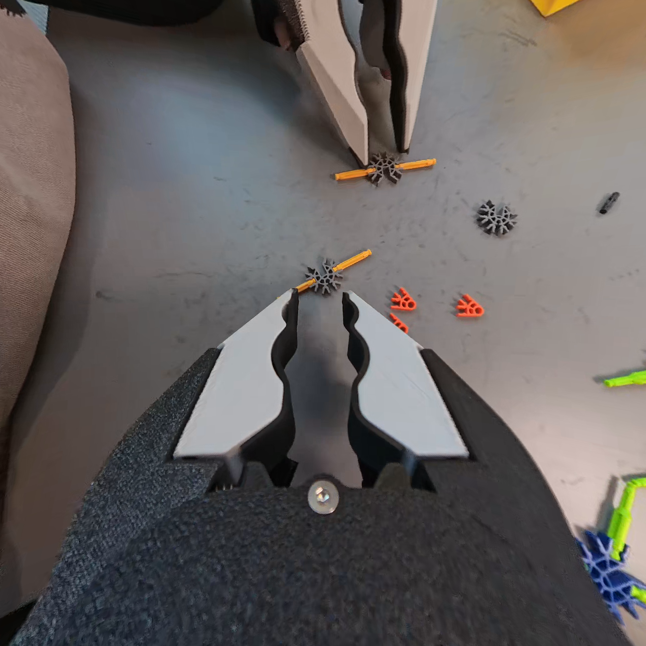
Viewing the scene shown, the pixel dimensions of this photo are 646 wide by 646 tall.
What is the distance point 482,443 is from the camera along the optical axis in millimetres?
65

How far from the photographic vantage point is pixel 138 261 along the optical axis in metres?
0.172

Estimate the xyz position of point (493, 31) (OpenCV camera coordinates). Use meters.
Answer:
(0.116, -0.199, 0.185)

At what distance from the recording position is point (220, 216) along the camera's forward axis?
175 mm

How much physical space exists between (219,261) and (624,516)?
0.258 meters

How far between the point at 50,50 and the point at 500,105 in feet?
0.922

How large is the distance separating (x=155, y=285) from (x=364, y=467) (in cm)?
16.6

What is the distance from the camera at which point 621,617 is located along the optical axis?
0.129 meters

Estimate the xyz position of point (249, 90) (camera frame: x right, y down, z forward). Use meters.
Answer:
(-0.051, -0.160, 0.186)

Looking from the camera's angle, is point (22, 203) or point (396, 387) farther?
point (22, 203)

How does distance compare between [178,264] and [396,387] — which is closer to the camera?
[396,387]

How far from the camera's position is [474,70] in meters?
0.182

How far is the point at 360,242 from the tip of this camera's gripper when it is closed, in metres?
0.046

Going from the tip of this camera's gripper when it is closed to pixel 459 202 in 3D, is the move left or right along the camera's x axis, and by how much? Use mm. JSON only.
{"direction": "right", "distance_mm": 85}

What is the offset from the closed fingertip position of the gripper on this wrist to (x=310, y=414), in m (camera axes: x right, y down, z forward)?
(-0.007, 0.067, 0.003)

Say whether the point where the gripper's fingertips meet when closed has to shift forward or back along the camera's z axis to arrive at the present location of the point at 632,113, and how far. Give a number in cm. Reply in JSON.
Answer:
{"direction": "forward", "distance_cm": 2.0}

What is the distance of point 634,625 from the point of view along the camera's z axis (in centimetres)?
13.4

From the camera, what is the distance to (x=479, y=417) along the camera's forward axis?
0.236ft

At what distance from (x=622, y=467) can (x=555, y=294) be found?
98mm

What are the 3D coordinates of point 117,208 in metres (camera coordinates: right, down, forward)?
(-0.135, -0.075, 0.178)

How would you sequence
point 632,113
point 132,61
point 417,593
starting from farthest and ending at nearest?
point 132,61 > point 632,113 > point 417,593

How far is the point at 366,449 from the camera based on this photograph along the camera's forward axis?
73 millimetres

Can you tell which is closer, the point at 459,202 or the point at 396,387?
the point at 396,387

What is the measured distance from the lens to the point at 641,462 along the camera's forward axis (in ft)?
0.474

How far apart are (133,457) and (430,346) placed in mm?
144

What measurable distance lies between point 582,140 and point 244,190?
0.217 metres

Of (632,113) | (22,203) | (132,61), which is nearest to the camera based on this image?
(22,203)
